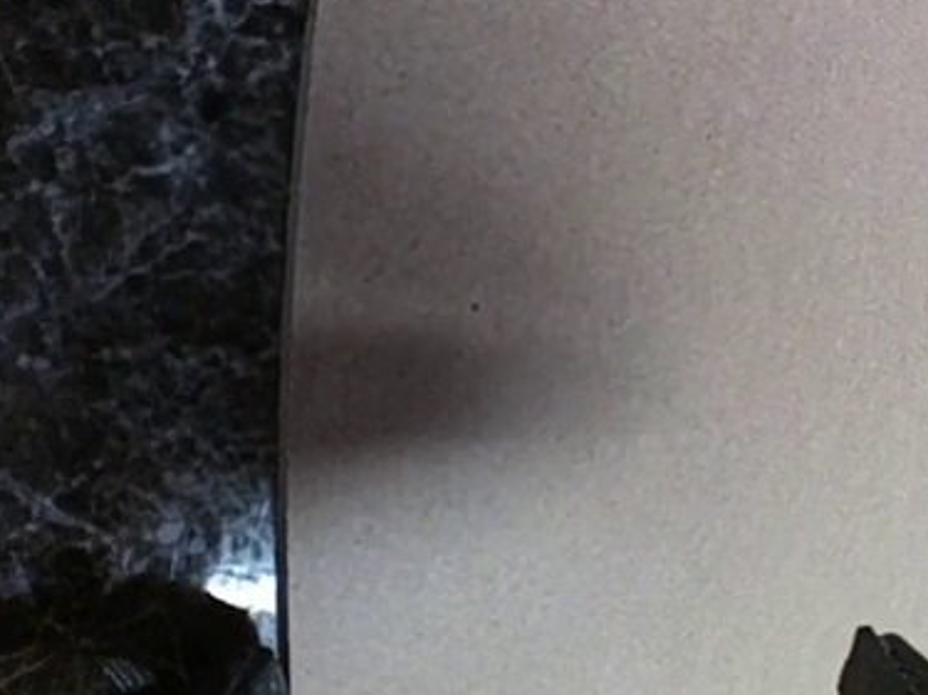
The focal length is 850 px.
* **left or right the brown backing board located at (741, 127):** Right
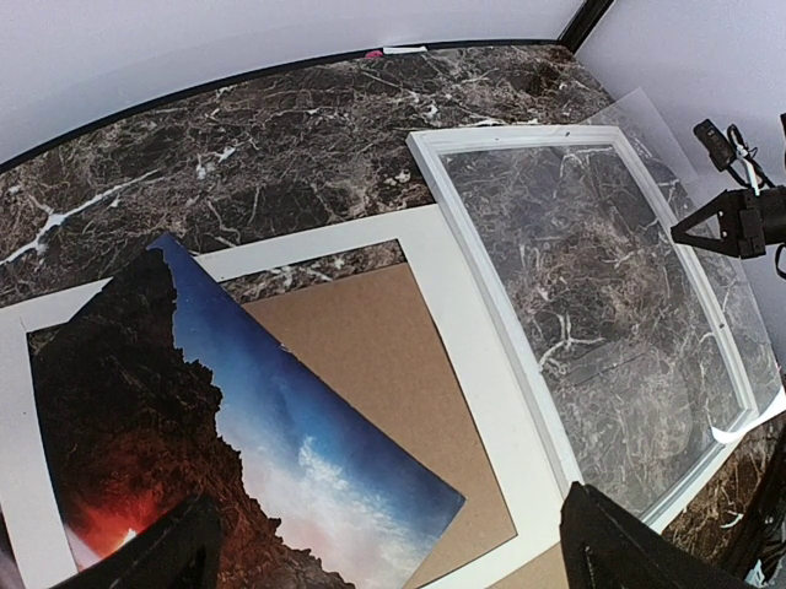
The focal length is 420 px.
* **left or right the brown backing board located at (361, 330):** Left
